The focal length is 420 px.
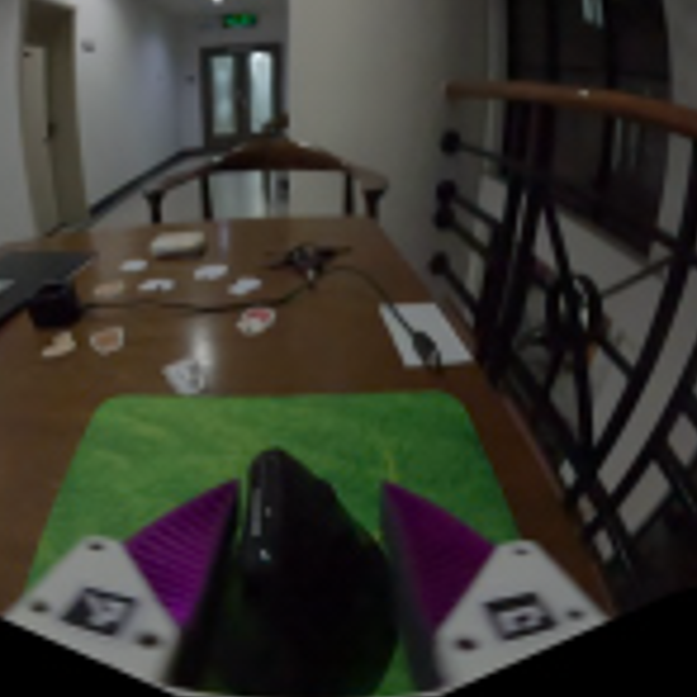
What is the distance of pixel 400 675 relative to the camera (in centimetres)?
13.3

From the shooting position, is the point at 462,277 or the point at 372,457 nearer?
the point at 372,457

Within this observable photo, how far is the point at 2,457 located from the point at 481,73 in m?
1.718

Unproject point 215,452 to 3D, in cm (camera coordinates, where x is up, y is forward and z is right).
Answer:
(-6.3, 23.6, -7.9)

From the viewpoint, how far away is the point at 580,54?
9.690ft

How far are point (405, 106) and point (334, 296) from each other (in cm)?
113.8

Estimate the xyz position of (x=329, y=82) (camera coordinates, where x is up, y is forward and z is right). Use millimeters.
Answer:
(952, 1273, -47)

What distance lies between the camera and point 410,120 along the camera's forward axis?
1.265 m

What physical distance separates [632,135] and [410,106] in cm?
313.2

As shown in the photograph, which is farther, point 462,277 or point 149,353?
point 462,277

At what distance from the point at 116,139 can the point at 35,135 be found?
1.262m

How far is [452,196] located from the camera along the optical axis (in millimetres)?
1413

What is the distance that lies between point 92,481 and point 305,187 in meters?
1.628

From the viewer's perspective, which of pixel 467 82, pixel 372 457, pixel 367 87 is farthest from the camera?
pixel 367 87

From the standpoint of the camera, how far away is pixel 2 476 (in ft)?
0.617

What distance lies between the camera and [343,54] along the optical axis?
1185mm

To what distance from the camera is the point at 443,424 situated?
269mm

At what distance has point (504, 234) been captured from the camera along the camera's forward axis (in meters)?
1.034

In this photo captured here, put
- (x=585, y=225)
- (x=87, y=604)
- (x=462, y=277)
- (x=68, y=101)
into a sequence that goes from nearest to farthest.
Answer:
(x=87, y=604)
(x=462, y=277)
(x=68, y=101)
(x=585, y=225)

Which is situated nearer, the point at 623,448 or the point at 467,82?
the point at 467,82

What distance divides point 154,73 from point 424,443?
5.714m

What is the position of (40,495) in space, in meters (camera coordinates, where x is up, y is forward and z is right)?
(-0.092, 0.186, -0.182)

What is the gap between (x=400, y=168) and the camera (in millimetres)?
1362
